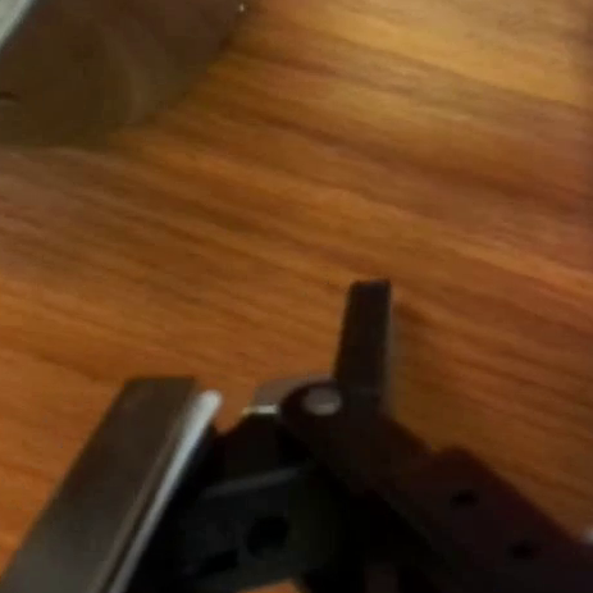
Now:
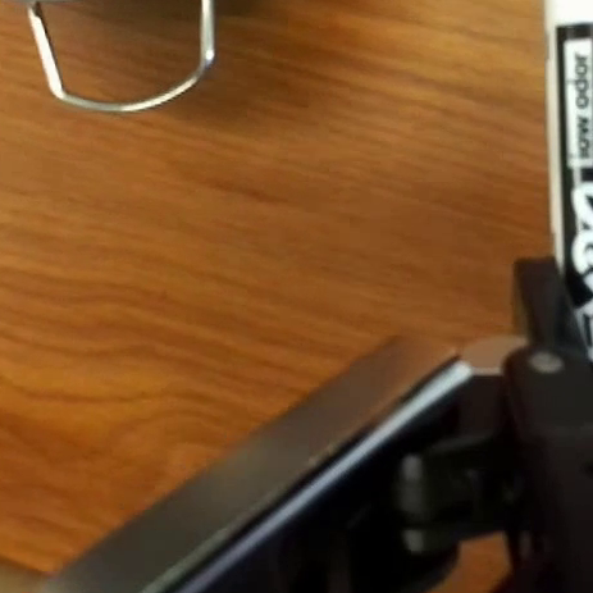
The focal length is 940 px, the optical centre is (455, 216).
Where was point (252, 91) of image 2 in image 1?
[93, 243]
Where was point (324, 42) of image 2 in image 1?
[186, 190]
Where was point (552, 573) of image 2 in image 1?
on the gripper
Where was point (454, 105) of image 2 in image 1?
[339, 277]
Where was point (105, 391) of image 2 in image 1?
out of view
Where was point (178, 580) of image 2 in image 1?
on the gripper
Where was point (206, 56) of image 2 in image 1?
out of view
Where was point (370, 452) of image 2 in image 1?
on the gripper
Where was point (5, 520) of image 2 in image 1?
out of view
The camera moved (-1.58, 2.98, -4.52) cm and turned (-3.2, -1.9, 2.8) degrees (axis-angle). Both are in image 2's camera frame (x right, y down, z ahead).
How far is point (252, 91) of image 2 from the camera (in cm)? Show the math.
Match in image 1: (93, 243)
Lens distortion: small
With the camera's turn undone = (93, 243) rotated by (3.2, 1.9, -2.8) degrees = (129, 207)
Shift in x = 129 - 252 = -123 px
Pixels from centre = 129 - 455 = -326 px
Depth = (focal length * move right - pixels from centre * move ahead) / shift = (940 * (-1.58) - (-326) * (-4.52)) / (-123) = (-1485.2 - 1473.52) / (-123) = -2958.72 / (-123) = 24.1 cm
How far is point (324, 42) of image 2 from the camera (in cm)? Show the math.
Match in image 1: (186, 190)
Lens distortion: small
With the camera's turn undone = (186, 190) rotated by (3.2, 1.9, -2.8) degrees = (217, 150)
Shift in y = 150 - 42 = 108 px
Pixels from centre = 150 - 216 = -66 px
Depth = (focal length * move down - pixels from centre * move ahead) / shift = (940 * 2.98 - (-66) * (-4.52)) / 108 = (2801.2 - 298.32) / 108 = 2502.88 / 108 = 23.2 cm
